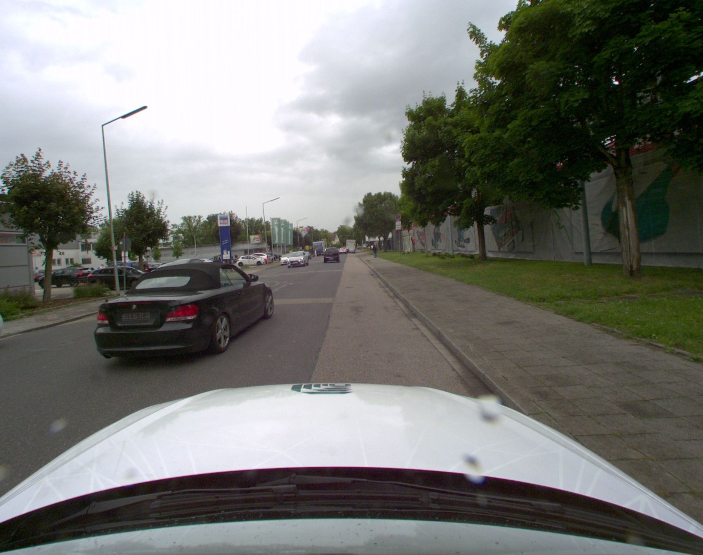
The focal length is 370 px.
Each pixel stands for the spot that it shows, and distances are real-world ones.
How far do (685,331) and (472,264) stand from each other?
522 inches

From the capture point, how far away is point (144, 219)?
951 inches

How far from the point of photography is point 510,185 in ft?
34.3

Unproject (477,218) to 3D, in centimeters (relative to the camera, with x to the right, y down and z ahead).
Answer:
(575, -276, 1749)

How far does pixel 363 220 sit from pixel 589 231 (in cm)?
4877

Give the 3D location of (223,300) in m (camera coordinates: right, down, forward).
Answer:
(-2.08, 0.36, 5.77)

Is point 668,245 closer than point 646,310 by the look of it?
No

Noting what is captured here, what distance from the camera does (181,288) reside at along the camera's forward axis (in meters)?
4.94

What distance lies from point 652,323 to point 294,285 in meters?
11.9

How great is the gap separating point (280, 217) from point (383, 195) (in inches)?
707

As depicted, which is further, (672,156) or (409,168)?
(409,168)

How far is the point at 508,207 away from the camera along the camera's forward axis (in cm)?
2085

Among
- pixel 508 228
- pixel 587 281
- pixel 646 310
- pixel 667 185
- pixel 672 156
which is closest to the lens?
pixel 646 310

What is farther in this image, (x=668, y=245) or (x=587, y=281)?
(x=668, y=245)

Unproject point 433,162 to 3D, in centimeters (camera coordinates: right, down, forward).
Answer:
(371, -528, 1689)

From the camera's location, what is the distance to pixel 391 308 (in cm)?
938

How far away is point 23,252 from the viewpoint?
55.9 feet

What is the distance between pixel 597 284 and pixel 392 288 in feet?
18.7

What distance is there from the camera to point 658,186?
11112 millimetres

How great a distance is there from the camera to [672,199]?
422 inches

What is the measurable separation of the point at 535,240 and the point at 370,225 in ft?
147

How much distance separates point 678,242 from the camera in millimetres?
10775

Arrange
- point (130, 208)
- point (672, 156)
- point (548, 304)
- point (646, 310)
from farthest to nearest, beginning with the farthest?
point (130, 208), point (672, 156), point (548, 304), point (646, 310)
